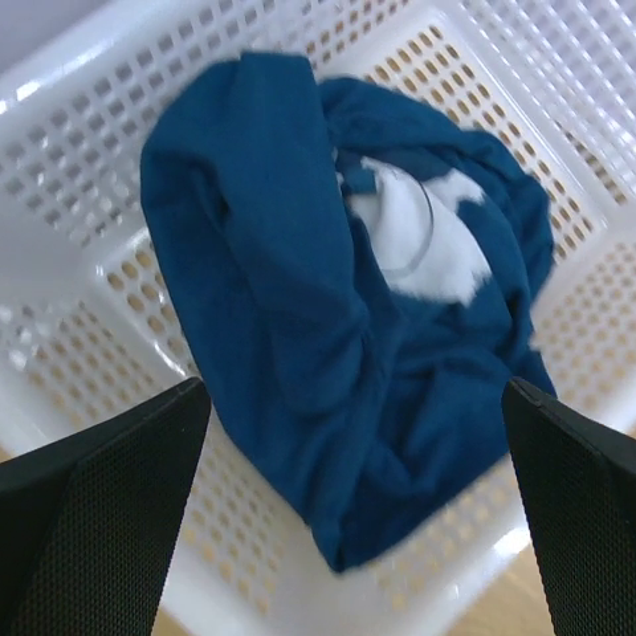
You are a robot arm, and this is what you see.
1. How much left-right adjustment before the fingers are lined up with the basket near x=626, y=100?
Right: 15 cm.
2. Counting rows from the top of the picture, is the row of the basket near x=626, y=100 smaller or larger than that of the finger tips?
Smaller.
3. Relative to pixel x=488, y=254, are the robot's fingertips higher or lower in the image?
Lower.
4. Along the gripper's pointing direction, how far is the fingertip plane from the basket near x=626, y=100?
20 cm.
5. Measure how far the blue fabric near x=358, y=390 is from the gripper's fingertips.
9 cm.
